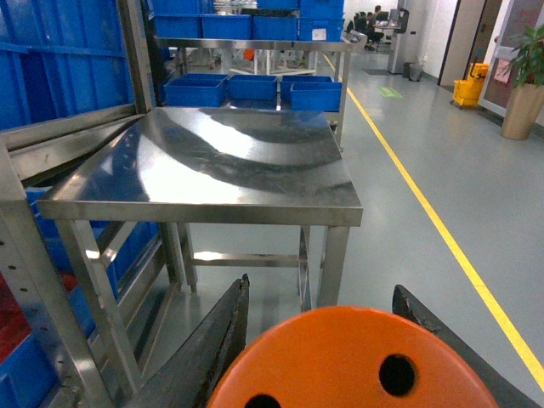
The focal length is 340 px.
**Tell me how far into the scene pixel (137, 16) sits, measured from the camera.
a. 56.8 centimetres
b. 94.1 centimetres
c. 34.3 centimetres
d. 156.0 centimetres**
b. 94.1 centimetres

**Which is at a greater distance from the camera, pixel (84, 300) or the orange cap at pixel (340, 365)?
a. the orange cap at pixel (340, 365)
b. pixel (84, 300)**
b. pixel (84, 300)

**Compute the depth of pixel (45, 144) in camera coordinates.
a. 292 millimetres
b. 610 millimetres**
b. 610 millimetres

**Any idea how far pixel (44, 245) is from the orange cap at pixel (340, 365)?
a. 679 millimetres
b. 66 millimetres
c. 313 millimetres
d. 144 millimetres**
a. 679 millimetres

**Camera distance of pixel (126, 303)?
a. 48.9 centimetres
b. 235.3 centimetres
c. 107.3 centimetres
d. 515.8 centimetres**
c. 107.3 centimetres

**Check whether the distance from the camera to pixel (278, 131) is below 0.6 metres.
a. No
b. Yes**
a. No

